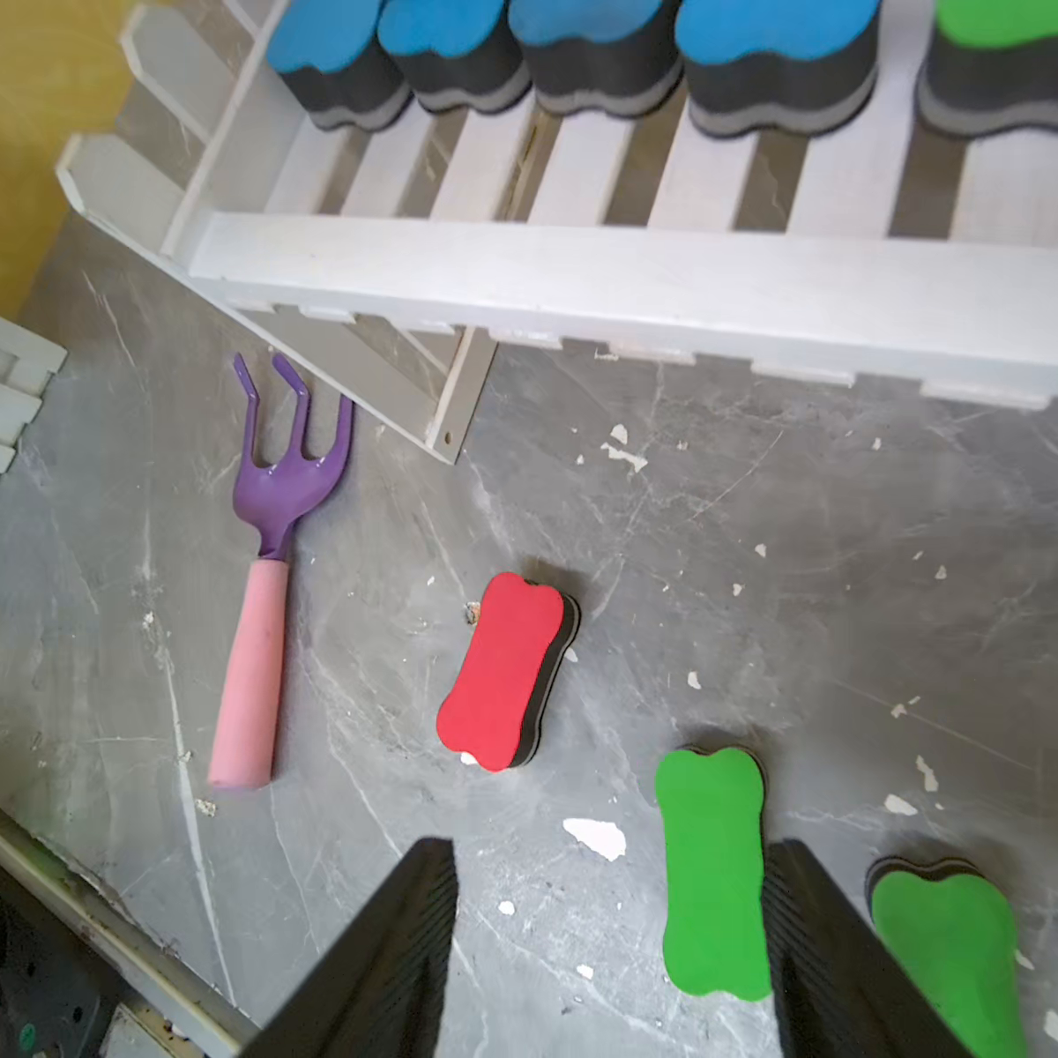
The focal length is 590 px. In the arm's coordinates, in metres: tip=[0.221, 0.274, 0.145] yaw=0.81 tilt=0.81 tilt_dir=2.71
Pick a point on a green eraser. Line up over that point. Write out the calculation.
Green eraser: pixel (706, 784)
Going straight down, the gripper lands at: (713, 795)
Offset right in the image ≈ -0.002 m
Offset up in the image ≈ 0.004 m
Image right, in the arm's axes = (cos(yaw), sin(yaw)) = (cos(0.81), sin(0.81)) = (0.689, 0.724)
Image up, in the arm's axes = (-sin(yaw), cos(yaw)) = (-0.724, 0.689)
Move = offset right · image right + offset up · image up = -0.002 · (0.689, 0.724) + 0.004 · (-0.724, 0.689) = (-0.004, 0.001) m
Goal = tip + move = (0.221, 0.274) + (-0.004, 0.001) = (0.217, 0.275) m
Length of the move = √((-0.004)² + 0.001²) = 0.004 m
Lined up before the move (within 0.02 m)? 0.004 < 0.02, so yes
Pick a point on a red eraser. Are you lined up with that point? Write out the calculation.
Red eraser: pixel (530, 619)
Going straight down, the gripper lands at: (713, 795)
Offset right in the image ≈ -0.071 m
Offset up in the image ≈ 0.060 m
Image right, in the arm's axes = (cos(yaw), sin(yaw)) = (cos(0.81), sin(0.81)) = (0.689, 0.724)
Image up, in the arm's axes = (-sin(yaw), cos(yaw)) = (-0.724, 0.689)
Move = offset right · image right + offset up · image up = -0.071 · (0.689, 0.724) + 0.060 · (-0.724, 0.689) = (-0.092, -0.010) m
Goal = tip + move = (0.221, 0.274) + (-0.092, -0.010) = (0.129, 0.264) m
Length of the move = √((-0.092)² + (-0.010)²) = 0.093 m
Lined up (within 0.02 m)? 0.093 ≥ 0.02, so no
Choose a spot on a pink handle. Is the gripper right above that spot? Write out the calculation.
Pink handle: pixel (242, 758)
Going straight down, the gripper lands at: (713, 795)
Offset right in the image ≈ -0.213 m
Offset up in the image ≈ 0.007 m
Image right, in the arm's axes = (cos(yaw), sin(yaw)) = (cos(0.81), sin(0.81)) = (0.689, 0.724)
Image up, in the arm's axes = (-sin(yaw), cos(yaw)) = (-0.724, 0.689)
Move = offset right · image right + offset up · image up = -0.213 · (0.689, 0.724) + 0.007 · (-0.724, 0.689) = (-0.152, -0.149) m
Goal = tip + move = (0.221, 0.274) + (-0.152, -0.149) = (0.069, 0.125) m
Length of the move = √((-0.152)² + (-0.149)²) = 0.213 m
Lined up (within 0.02 m)? 0.213 ≥ 0.02, so no
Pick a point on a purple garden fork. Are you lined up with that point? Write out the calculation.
Purple garden fork: pixel (277, 494)
Going straight down, the gripper lands at: (713, 795)
Offset right in the image ≈ -0.229 m
Offset up in the image ≈ 0.132 m
Image right, in the arm's axes = (cos(yaw), sin(yaw)) = (cos(0.81), sin(0.81)) = (0.689, 0.724)
Image up, in the arm's axes = (-sin(yaw), cos(yaw)) = (-0.724, 0.689)
Move = offset right · image right + offset up · image up = -0.229 · (0.689, 0.724) + 0.132 · (-0.724, 0.689) = (-0.253, -0.075) m
Goal = tip + move = (0.221, 0.274) + (-0.253, -0.075) = (-0.032, 0.199) m
Length of the move = √((-0.253)² + (-0.075)²) = 0.264 m
Lined up (within 0.02 m)? 0.264 ≥ 0.02, so no
